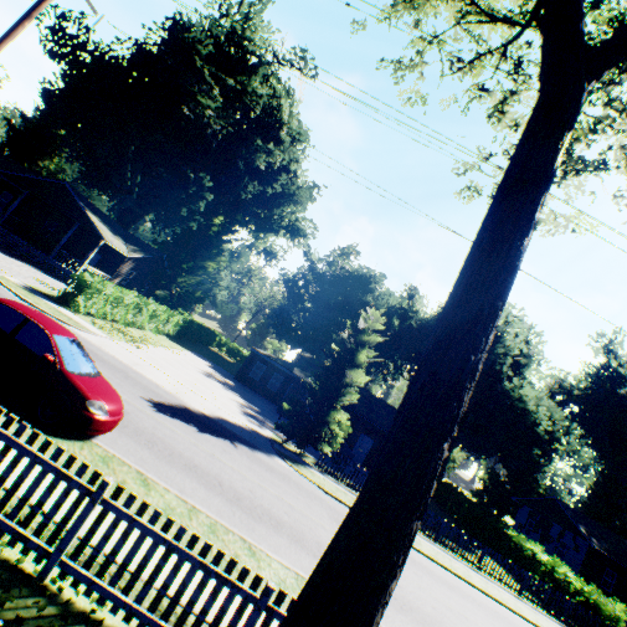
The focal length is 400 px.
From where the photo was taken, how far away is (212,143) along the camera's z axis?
129ft

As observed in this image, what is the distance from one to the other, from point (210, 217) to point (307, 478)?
34.3 metres

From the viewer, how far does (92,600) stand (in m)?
5.39

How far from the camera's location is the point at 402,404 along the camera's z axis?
3885 millimetres

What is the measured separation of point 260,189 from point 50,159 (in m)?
29.1

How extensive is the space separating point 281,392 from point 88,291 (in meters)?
21.2

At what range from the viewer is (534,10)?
629 centimetres

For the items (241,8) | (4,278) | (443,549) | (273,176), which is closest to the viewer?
(4,278)

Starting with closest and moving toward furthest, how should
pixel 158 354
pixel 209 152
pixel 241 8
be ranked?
pixel 158 354 → pixel 241 8 → pixel 209 152

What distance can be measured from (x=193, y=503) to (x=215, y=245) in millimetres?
40358

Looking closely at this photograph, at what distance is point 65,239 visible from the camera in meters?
31.8

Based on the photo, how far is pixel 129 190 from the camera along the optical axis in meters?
39.2

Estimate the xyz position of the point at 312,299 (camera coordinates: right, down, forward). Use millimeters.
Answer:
(-133, -2336, 62375)

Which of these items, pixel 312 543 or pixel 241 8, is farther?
pixel 241 8

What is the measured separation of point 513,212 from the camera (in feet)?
13.2

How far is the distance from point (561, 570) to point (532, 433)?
11.9 metres

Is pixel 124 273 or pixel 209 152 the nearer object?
pixel 124 273

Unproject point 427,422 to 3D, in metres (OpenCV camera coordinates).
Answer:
(1.02, 0.95, 3.58)

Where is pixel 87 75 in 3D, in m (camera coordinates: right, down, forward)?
(-19.91, -21.08, 33.97)

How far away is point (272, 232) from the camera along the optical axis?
51.0 meters

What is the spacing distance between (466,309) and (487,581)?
857 inches

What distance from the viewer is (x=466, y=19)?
10534 millimetres

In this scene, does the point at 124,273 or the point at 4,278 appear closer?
the point at 4,278
